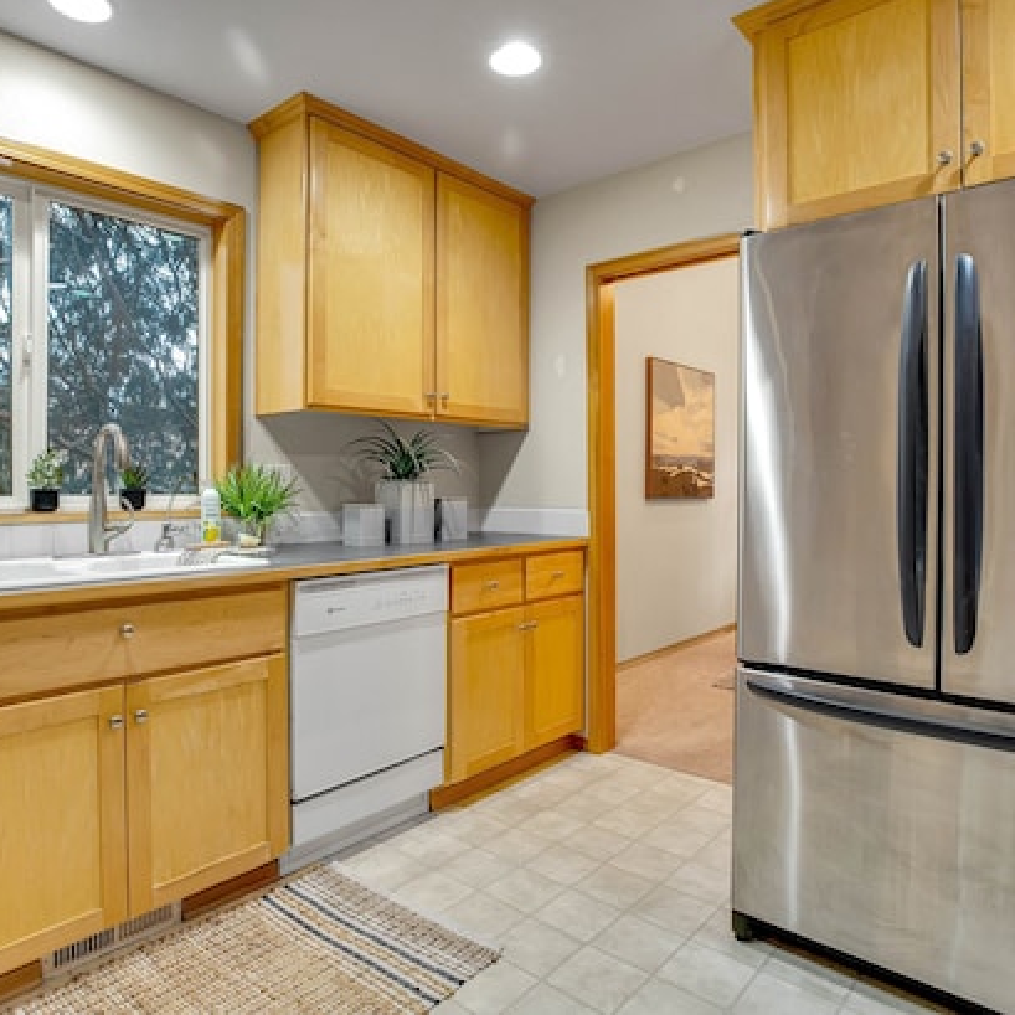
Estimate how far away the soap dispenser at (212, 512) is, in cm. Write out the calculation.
Edge pixels: (211, 486), (210, 545)
True span ~ 19.8 cm
Span in pixels = sqrt((211 - 210)**2 + (545 - 486)**2) = 59 px
Focal length ~ 750 px
Depth = focal length * true span / span in pixels = 750 * 19.8 / 59 = 251.7 cm
